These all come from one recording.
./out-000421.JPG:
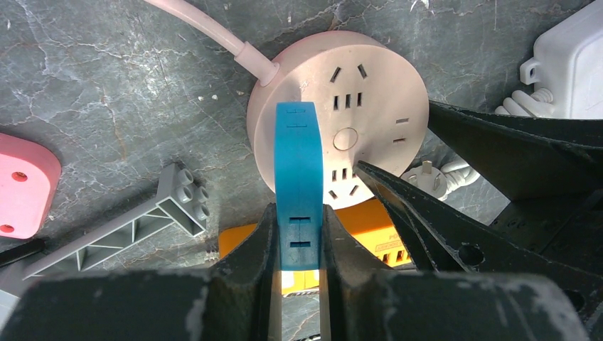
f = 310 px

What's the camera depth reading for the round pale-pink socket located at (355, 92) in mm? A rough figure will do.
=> 153
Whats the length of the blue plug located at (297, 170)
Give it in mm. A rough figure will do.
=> 68
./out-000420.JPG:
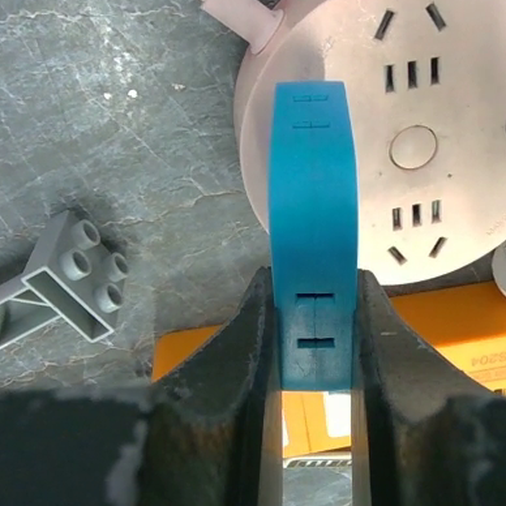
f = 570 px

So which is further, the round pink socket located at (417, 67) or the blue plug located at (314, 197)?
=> round pink socket
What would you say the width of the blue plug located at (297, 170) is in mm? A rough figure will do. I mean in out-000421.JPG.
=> 16
